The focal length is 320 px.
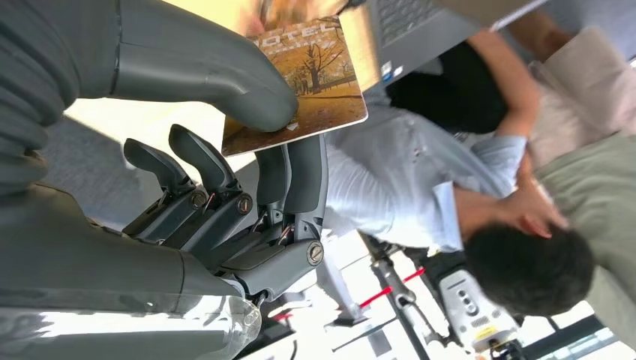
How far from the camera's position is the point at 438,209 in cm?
59.8

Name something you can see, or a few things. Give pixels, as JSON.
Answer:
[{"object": "card", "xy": [307, 76]}]

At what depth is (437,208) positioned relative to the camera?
598 millimetres
